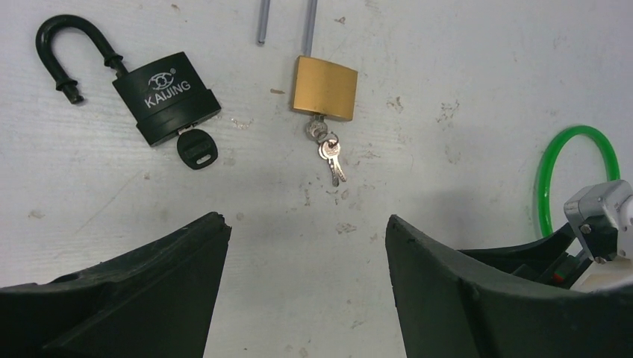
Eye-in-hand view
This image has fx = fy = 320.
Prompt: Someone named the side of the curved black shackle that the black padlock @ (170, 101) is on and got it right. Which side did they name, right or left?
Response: Right.

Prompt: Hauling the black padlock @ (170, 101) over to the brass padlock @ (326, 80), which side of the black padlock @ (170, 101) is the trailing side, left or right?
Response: Left.

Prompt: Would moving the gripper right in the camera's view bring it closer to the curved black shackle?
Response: No.

